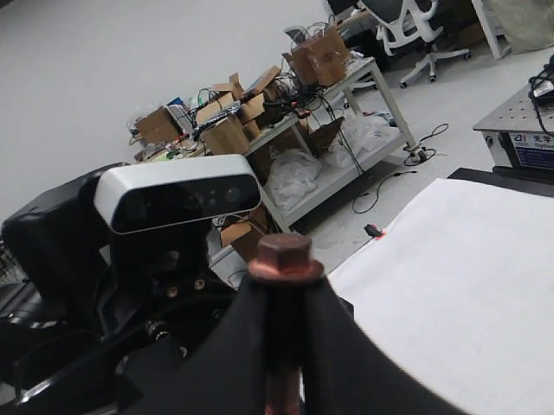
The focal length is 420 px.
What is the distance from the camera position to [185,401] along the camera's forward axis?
0.229 feet

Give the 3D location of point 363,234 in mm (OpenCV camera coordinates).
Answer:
(431, 242, 2221)

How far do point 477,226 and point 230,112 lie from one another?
183.5 cm

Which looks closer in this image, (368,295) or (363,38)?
(368,295)

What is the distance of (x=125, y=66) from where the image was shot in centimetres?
367.1

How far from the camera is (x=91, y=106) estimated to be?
363.2 centimetres

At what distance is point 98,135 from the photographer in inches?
144.87

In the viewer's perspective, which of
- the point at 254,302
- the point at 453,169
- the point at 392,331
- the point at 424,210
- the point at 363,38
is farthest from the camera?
the point at 363,38

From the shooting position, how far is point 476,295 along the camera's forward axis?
1.621ft

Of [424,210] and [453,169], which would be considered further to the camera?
[453,169]

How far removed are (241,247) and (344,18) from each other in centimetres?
294.7

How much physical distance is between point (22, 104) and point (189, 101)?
1.329 m

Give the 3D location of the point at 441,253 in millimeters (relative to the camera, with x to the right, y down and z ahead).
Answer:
(219, 89, 582)

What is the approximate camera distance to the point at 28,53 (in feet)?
11.268

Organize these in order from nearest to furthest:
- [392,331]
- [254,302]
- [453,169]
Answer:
[254,302] < [392,331] < [453,169]

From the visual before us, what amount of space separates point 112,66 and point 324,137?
2.031 metres

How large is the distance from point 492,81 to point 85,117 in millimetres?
3177

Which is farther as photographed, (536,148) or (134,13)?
(134,13)

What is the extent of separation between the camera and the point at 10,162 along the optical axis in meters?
3.509

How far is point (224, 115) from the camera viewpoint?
2270 mm

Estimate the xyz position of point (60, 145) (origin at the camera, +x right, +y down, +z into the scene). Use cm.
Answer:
(-186.4, -36.3, 360.0)

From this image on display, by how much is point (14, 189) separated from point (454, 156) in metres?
3.392

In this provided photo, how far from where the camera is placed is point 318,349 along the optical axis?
0.276 feet
